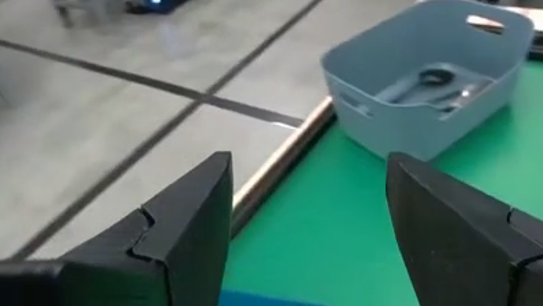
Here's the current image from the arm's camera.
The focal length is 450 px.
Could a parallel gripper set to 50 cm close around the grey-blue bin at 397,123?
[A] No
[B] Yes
B
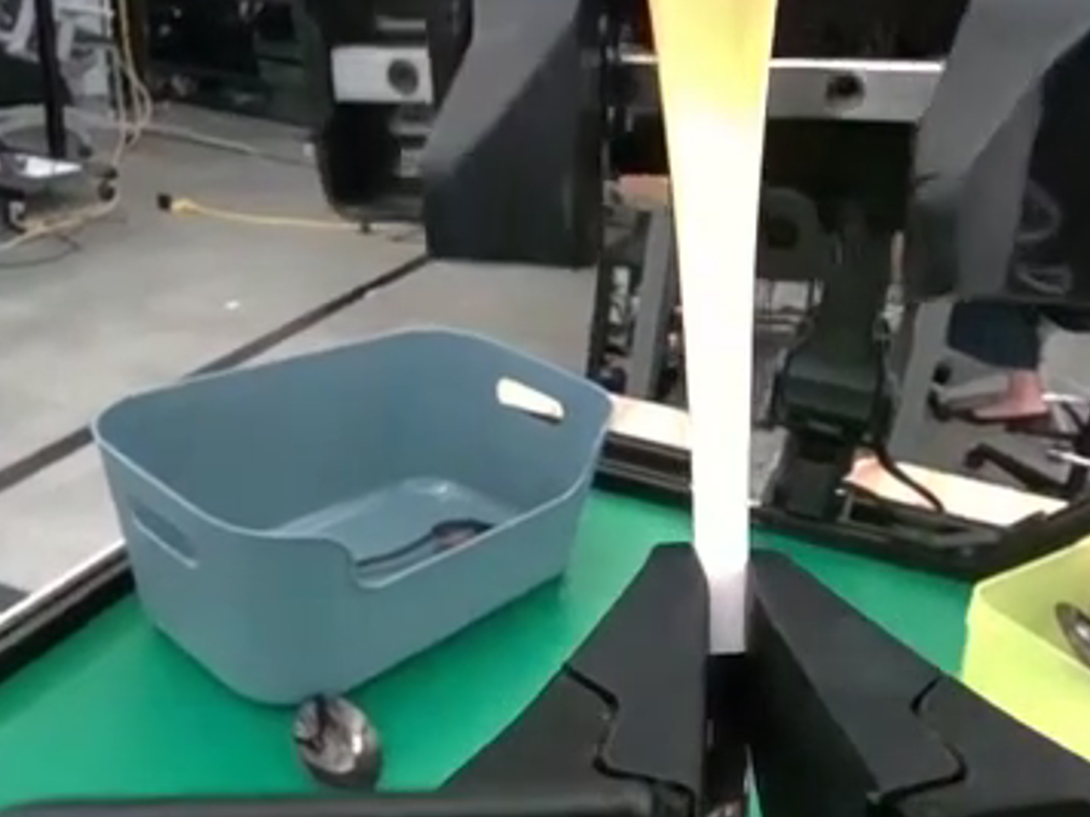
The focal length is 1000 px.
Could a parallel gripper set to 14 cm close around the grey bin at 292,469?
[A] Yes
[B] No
B
